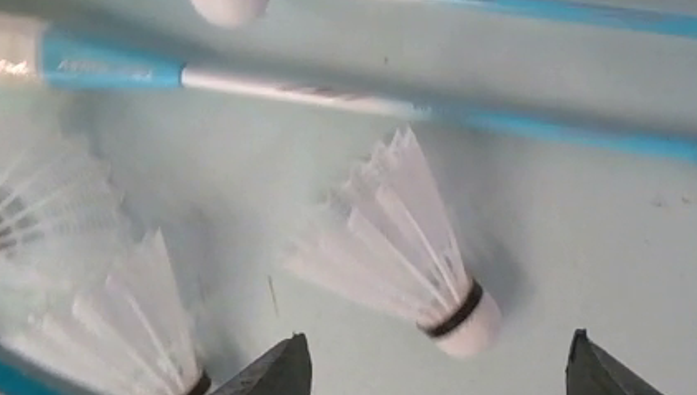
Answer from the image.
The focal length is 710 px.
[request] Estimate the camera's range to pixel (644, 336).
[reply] The camera is 0.249 m from pixel (644, 336).
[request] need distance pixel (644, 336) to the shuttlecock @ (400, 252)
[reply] I get 0.102 m.
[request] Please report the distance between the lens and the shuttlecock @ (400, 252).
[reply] It's roughly 0.225 m from the lens.
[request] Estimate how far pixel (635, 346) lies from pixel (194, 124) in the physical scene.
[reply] They're about 0.185 m apart.
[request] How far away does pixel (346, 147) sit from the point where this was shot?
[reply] It's roughly 0.269 m from the lens.
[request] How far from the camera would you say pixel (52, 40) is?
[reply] Close to 0.270 m.
